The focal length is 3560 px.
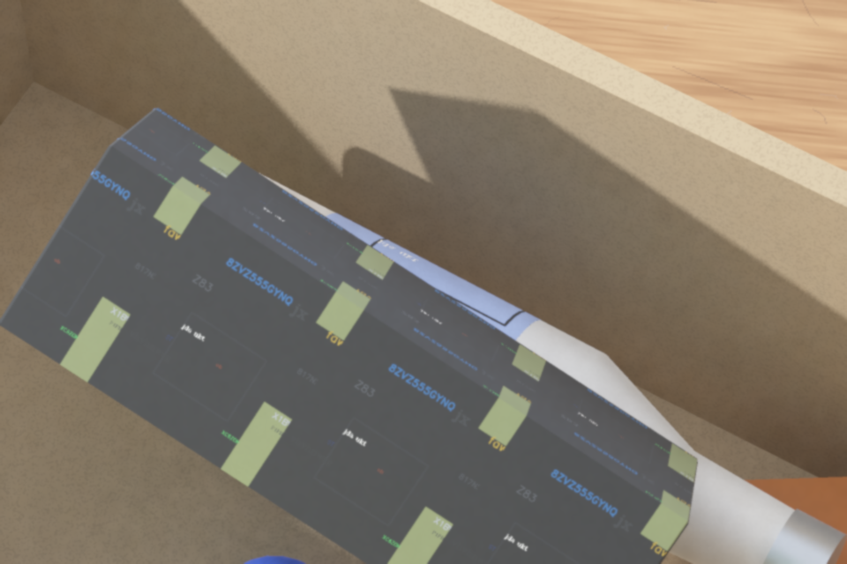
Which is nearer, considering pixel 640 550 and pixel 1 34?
pixel 640 550

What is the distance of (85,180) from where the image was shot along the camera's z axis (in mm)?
1243

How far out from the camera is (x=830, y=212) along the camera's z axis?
1051mm

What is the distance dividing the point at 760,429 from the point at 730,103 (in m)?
0.139

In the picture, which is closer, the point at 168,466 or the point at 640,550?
the point at 640,550

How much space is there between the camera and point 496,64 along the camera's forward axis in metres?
1.085

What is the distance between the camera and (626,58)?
127.3cm

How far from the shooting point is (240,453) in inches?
40.44

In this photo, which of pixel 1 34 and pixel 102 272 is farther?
pixel 1 34

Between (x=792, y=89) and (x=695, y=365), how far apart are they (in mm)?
142

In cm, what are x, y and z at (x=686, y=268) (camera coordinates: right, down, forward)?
(8.3, -0.4, 112.2)

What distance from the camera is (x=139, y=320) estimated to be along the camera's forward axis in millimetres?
1022

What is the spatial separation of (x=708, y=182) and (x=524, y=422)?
10.8 centimetres

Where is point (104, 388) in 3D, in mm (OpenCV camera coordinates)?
(-92, 31, 1028)

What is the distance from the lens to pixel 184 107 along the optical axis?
1.218 metres

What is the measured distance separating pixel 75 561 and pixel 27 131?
0.553 ft

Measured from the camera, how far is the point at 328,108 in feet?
3.818

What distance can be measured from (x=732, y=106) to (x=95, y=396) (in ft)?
0.820

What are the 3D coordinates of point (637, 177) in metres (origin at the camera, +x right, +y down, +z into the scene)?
(0.066, -0.032, 1.094)

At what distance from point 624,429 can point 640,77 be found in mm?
105

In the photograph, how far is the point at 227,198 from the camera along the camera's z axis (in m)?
1.035
